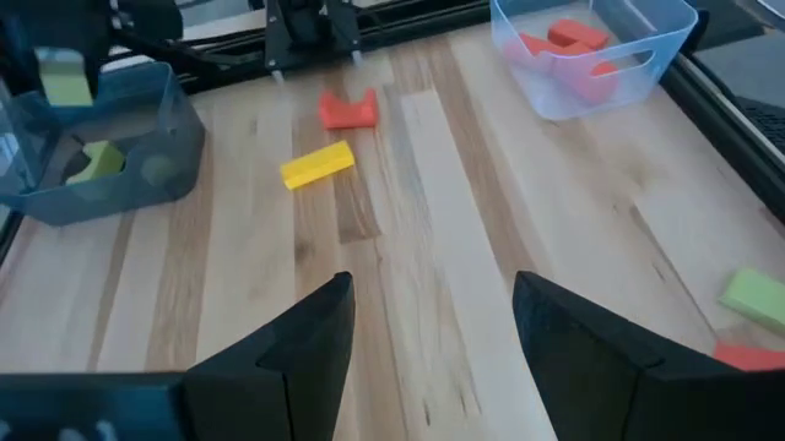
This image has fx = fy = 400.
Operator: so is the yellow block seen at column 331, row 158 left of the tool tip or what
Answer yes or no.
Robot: Yes
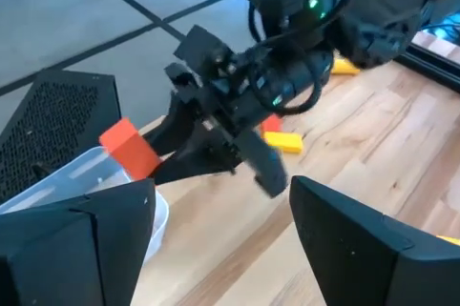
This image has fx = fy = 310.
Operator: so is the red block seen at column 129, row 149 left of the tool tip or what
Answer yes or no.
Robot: Yes
